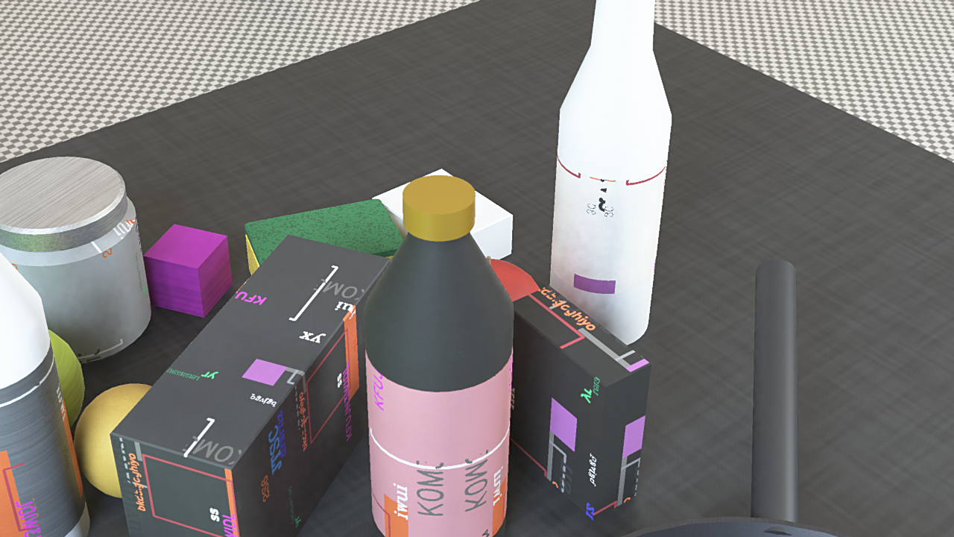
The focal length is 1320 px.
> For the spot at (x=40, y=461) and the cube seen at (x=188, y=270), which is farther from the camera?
The cube seen at (x=188, y=270) is more distant.
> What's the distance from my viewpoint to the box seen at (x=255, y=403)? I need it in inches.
Depth: 23.3 inches.
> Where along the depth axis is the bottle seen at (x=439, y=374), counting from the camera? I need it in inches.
Around 21.8 inches.
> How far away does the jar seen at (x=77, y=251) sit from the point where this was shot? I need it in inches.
It's about 27.8 inches away.
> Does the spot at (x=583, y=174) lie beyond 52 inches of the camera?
no
